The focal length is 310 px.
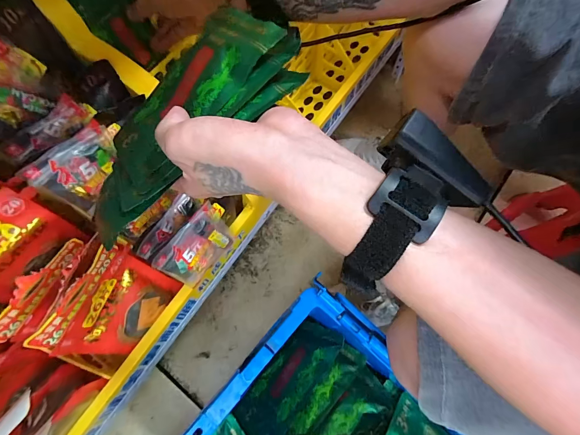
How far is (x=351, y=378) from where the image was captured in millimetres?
397

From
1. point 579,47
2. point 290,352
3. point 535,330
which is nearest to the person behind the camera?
point 535,330

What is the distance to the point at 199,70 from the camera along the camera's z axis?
9.59 inches

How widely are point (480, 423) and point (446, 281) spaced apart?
4.75 inches

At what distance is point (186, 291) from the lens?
0.44m

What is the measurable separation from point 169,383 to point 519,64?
0.79 metres

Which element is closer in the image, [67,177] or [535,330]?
[535,330]

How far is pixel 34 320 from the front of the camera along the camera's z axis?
1.144 ft

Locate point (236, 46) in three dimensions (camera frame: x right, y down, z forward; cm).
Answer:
(-4.0, -12.8, 23.0)

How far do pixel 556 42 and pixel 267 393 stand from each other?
19.74 inches

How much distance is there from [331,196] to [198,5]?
0.36m

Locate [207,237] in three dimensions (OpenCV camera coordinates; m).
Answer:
(-0.102, 0.025, 0.382)

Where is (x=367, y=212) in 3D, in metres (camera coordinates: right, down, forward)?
(0.041, -0.003, 0.162)

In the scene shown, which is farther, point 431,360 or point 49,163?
point 49,163

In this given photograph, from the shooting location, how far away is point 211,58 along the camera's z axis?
0.24 meters

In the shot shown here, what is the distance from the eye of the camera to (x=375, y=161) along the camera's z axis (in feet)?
2.52

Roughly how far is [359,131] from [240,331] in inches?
25.87

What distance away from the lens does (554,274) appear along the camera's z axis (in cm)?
16.0

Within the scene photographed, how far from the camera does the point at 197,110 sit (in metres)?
0.23

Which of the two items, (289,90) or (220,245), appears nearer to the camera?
(289,90)

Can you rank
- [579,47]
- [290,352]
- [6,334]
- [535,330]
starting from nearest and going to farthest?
[535,330] < [579,47] < [6,334] < [290,352]

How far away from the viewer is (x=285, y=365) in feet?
1.40

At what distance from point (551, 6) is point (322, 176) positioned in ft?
1.01
